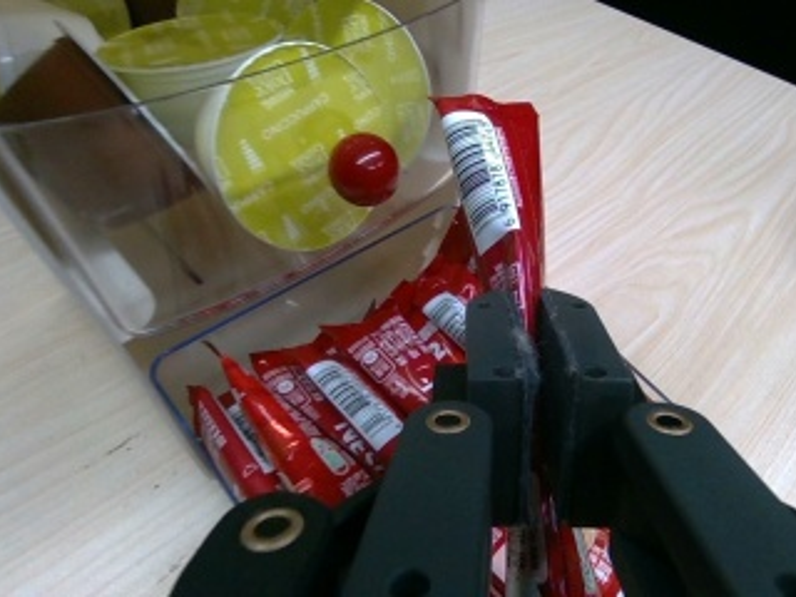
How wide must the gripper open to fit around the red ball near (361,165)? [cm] 1.6 cm.
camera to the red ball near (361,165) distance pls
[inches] 4.9 in.
